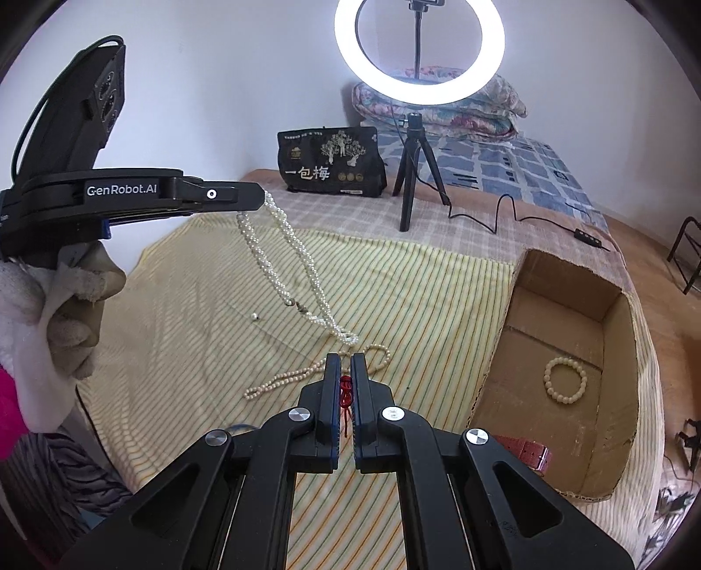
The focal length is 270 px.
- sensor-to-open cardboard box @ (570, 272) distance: 25 cm
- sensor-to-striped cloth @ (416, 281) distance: 34 cm
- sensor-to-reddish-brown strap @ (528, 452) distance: 13 cm
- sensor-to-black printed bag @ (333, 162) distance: 51 cm
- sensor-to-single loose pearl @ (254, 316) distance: 32 cm
